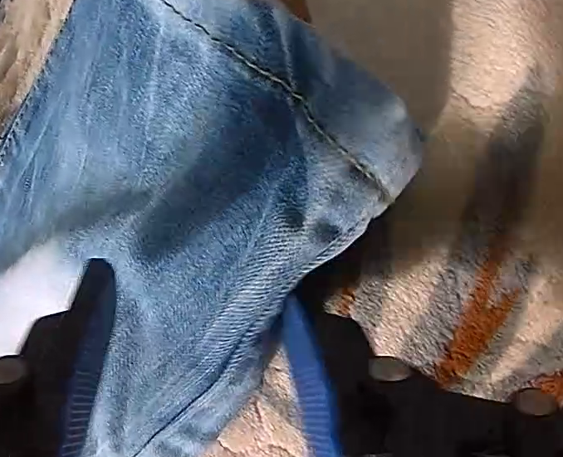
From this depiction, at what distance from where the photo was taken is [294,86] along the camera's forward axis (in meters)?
0.102

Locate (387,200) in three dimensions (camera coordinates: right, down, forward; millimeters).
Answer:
(21, -5, 100)

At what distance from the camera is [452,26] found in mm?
104

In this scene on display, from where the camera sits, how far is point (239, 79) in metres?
0.109

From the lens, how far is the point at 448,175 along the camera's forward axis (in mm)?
109

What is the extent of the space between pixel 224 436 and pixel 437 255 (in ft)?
0.270

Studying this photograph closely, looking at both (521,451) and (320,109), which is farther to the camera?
(320,109)

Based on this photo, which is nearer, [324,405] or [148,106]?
[324,405]

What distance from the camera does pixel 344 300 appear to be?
0.125m

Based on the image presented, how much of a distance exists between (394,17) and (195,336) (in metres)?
0.090

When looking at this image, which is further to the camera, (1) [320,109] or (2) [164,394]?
(2) [164,394]

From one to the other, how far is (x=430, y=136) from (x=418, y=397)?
0.058 metres

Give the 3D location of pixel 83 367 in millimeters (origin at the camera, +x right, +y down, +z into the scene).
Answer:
(-36, 27, 89)

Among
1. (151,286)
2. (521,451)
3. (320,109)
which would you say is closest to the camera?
(521,451)

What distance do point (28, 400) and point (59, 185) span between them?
0.100 metres

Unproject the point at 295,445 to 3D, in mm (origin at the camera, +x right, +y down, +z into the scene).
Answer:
(6, 61, 135)

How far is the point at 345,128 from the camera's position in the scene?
0.322 ft

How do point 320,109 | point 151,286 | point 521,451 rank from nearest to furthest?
point 521,451 → point 320,109 → point 151,286

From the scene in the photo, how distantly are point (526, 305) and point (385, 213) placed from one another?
40 mm

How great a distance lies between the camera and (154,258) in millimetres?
126

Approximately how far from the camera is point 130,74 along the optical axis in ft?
0.426

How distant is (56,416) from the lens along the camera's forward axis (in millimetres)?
72
